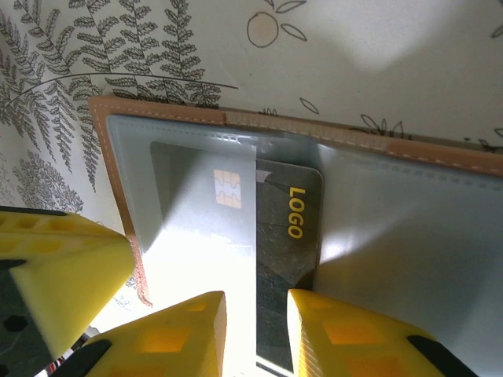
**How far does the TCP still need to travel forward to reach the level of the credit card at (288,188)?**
Approximately 0.6 cm.

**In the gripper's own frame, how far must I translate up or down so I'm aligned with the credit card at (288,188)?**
Up by 3.6 cm.

